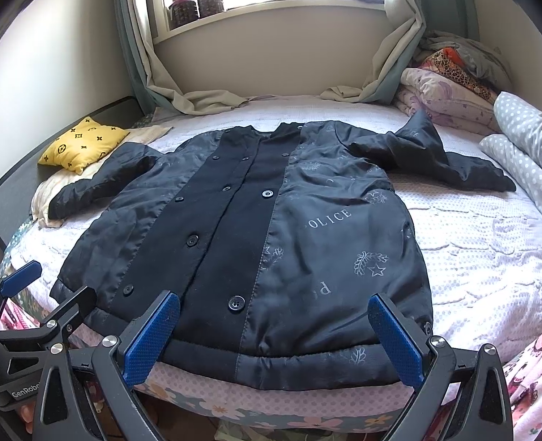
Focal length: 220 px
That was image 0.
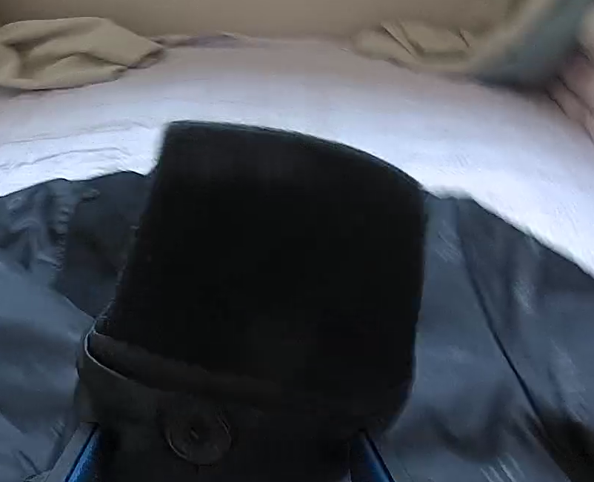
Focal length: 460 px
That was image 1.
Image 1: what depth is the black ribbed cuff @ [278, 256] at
About 94 mm from the camera.

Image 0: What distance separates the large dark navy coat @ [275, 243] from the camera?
Its depth is about 226 mm.

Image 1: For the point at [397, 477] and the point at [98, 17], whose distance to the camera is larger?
The point at [98, 17] is further.

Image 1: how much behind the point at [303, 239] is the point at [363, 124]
by 432 mm

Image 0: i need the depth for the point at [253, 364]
141 mm.

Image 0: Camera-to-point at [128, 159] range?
Maybe 429 mm.

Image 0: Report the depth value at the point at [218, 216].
The camera is 279 mm from the point at [218, 216].

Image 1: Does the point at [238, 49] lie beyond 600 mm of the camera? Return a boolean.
True

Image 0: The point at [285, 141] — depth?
It's 508 mm away.

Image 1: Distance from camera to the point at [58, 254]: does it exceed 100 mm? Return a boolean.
True

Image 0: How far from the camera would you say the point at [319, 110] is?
Close to 750 mm.

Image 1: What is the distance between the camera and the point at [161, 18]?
The camera is 822 mm from the point at [161, 18].

